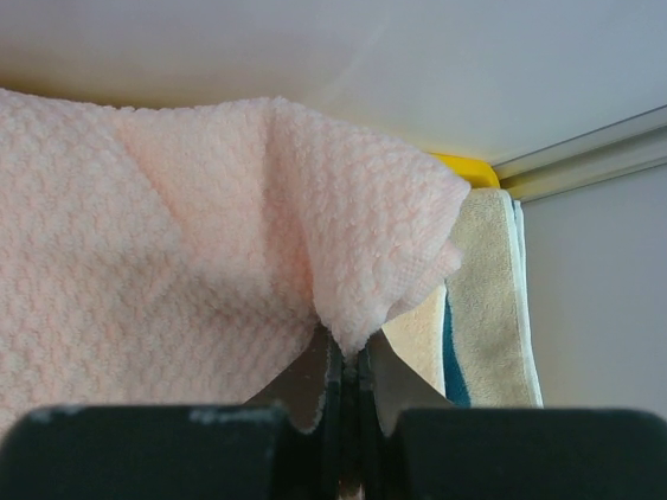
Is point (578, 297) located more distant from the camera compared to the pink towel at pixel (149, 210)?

Yes

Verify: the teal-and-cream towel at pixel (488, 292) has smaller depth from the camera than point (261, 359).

No

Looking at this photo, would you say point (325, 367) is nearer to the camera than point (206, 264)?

Yes

